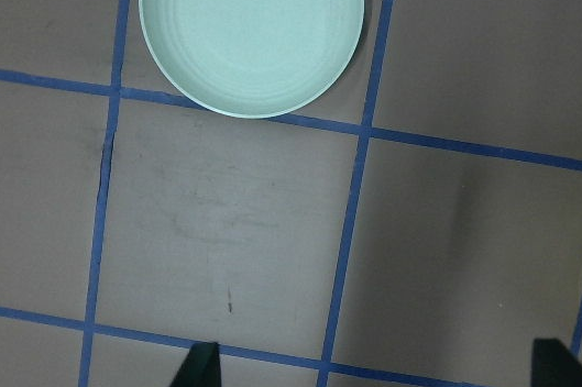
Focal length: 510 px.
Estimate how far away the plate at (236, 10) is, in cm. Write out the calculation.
Actual size ≈ 20.1 cm
Opposite edges: (140, 10), (363, 10)
Size in pixels = 363 - 140 = 223 px
Distance = focal length * actual size / size in pixels = 510 * 20.1 / 223 = 46.0 cm
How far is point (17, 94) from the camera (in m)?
0.491
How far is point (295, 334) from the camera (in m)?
0.512
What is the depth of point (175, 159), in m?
0.495
